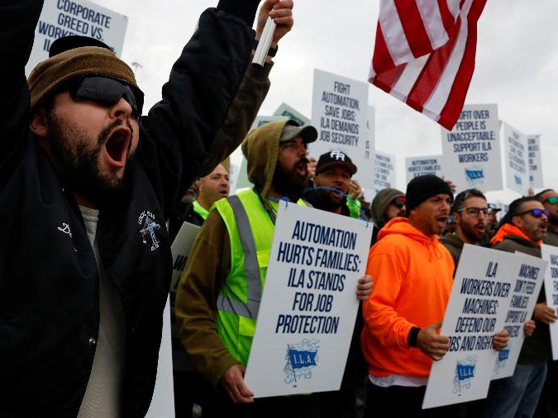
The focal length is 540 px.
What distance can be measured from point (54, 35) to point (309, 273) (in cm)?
299

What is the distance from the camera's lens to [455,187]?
748cm

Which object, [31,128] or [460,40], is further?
[460,40]

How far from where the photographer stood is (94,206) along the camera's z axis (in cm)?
146

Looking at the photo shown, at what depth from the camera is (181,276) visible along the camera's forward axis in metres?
3.15

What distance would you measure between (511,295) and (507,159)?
5.77 m

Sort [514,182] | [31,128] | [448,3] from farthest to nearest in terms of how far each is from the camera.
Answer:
[514,182] → [448,3] → [31,128]

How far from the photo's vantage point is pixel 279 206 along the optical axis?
277 cm

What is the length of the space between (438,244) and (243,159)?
3.29 m

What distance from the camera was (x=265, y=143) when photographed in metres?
3.44

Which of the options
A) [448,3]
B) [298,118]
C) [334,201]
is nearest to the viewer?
[448,3]

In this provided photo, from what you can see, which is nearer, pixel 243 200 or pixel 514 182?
pixel 243 200

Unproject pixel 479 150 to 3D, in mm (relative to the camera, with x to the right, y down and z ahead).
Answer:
(2778, -806, 7574)

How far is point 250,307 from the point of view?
287 cm

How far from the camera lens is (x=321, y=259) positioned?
9.89 feet

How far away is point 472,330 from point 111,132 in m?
3.09

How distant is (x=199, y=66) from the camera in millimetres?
1755

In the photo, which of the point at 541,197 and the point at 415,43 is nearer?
the point at 415,43

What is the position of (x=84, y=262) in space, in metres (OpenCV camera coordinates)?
(-0.45, 0.12, 1.25)

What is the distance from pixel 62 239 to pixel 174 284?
6.75 ft

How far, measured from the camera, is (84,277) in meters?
1.21

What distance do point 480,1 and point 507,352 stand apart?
2618mm

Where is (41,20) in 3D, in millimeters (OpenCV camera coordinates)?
(-1895, -1508, 4307)
